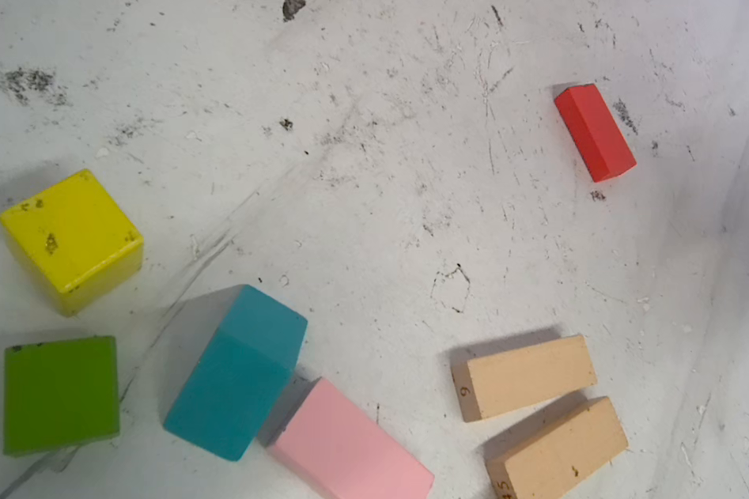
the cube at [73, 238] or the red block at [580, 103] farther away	the red block
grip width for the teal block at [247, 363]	3 centimetres
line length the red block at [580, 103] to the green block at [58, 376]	31 centimetres
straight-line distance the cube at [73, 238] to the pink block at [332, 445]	11 centimetres
